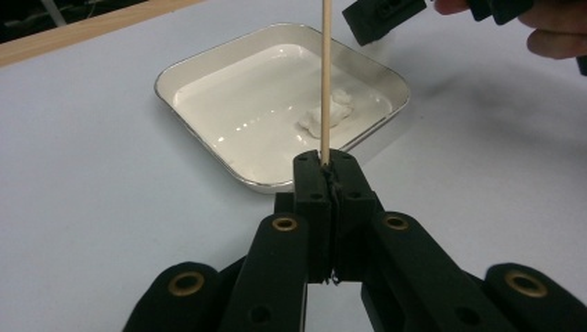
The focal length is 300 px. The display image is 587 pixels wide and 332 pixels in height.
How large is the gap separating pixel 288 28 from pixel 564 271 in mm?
267

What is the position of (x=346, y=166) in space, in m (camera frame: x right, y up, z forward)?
(0.017, 0.000, 0.096)

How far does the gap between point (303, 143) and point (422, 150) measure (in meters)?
0.083

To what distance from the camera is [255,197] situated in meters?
0.183

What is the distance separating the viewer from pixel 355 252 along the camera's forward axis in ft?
0.262

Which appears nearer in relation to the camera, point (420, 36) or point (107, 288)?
point (107, 288)

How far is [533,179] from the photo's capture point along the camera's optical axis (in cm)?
19.3

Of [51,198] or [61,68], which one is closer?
[51,198]

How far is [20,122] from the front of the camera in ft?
0.736

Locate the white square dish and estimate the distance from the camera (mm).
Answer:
[209, 62], 254 mm

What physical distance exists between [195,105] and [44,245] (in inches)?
5.11

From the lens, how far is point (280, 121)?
8.84 inches

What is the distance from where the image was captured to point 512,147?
211 millimetres

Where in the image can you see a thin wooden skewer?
[326, 76]

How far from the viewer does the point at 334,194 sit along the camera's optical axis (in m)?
0.085

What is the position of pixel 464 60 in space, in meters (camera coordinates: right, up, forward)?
(0.159, 0.099, 0.279)

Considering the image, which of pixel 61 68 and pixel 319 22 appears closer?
pixel 61 68

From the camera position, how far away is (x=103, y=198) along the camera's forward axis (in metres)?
0.183

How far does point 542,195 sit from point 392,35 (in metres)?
0.203
